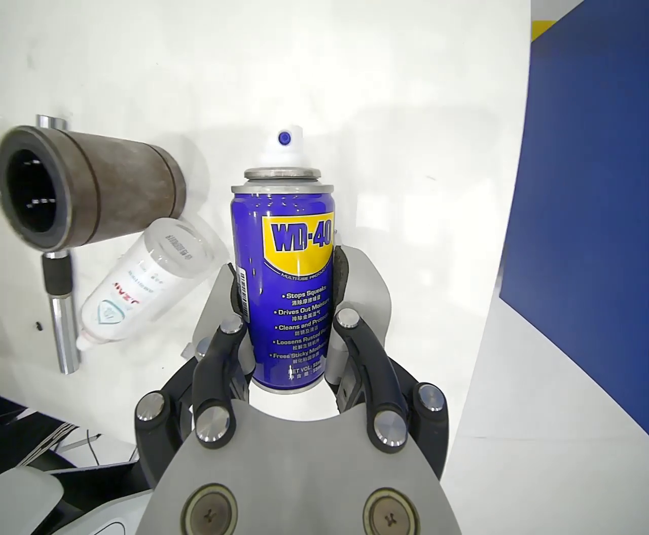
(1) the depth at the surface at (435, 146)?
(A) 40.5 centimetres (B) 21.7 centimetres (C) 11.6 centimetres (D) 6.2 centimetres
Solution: (C) 11.6 centimetres
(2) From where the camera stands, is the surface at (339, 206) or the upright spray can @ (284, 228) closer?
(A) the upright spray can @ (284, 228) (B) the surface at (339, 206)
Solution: (A) the upright spray can @ (284, 228)
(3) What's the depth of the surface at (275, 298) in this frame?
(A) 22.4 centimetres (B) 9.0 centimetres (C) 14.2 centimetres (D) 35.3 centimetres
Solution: (B) 9.0 centimetres
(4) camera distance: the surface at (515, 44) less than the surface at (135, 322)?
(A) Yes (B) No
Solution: (A) Yes
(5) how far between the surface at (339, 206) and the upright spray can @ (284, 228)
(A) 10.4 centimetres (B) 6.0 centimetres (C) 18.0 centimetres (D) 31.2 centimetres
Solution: (B) 6.0 centimetres
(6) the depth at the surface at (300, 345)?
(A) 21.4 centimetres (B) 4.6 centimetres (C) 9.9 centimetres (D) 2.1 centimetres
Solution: (C) 9.9 centimetres
